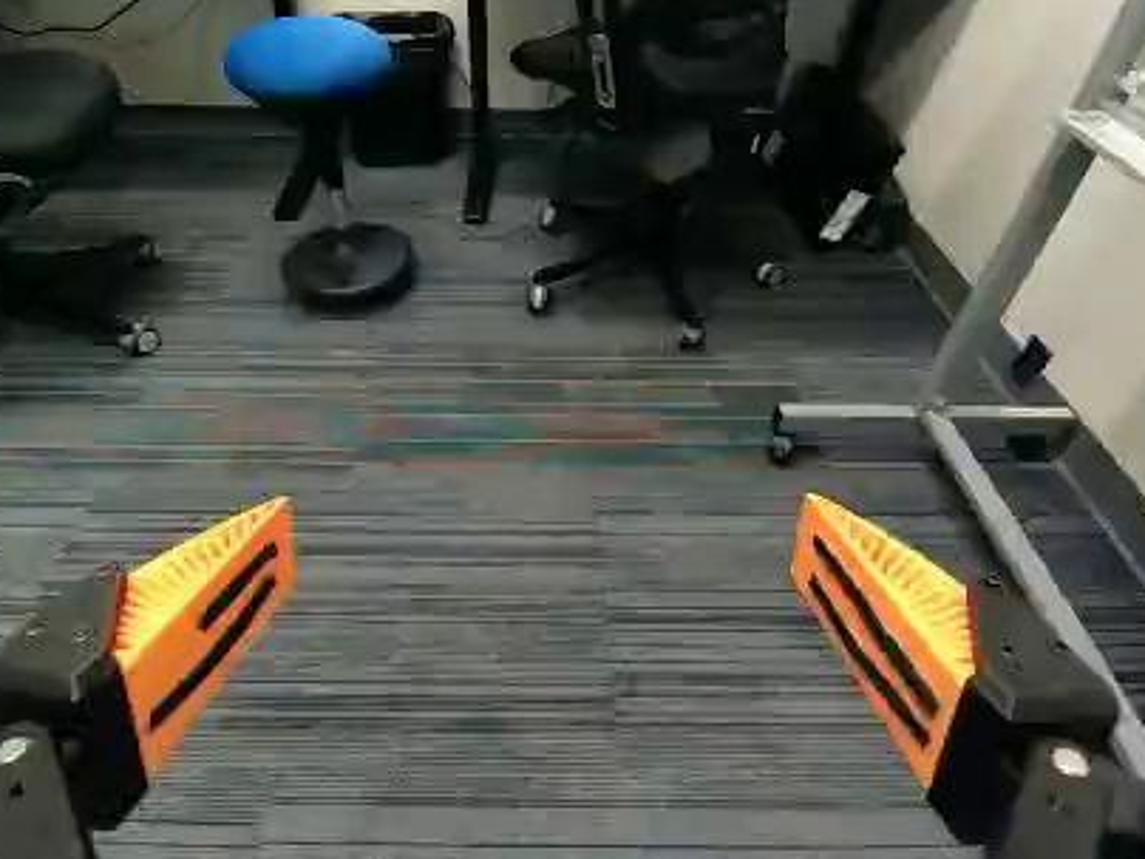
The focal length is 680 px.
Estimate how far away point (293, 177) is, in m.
2.035
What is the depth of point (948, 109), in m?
1.655
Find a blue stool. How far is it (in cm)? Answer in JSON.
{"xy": [310, 72], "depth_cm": 124.1}
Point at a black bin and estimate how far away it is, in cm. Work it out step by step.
Position in the image: (403, 123)
Edges: (399, 12), (399, 165)
Apparent size = 165 − 12 = 153 px
Real size ≈ 45.6 cm
Distance from the camera = focal length × real size ÷ apparent size = 680 × 45.6 ÷ 153 = 202.7 cm
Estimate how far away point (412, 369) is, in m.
1.467
